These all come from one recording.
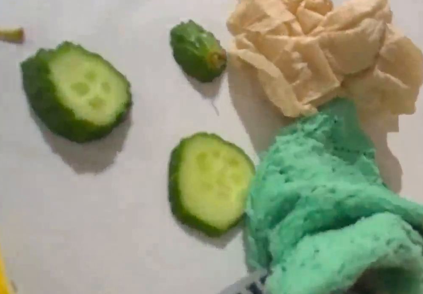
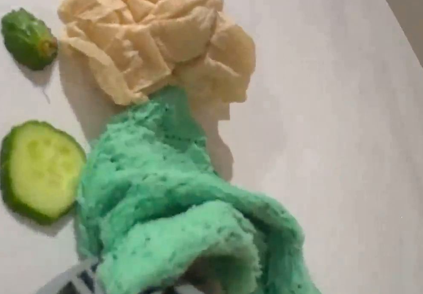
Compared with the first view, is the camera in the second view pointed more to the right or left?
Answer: right
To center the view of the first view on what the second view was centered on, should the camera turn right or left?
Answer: right
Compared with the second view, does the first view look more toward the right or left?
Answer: left
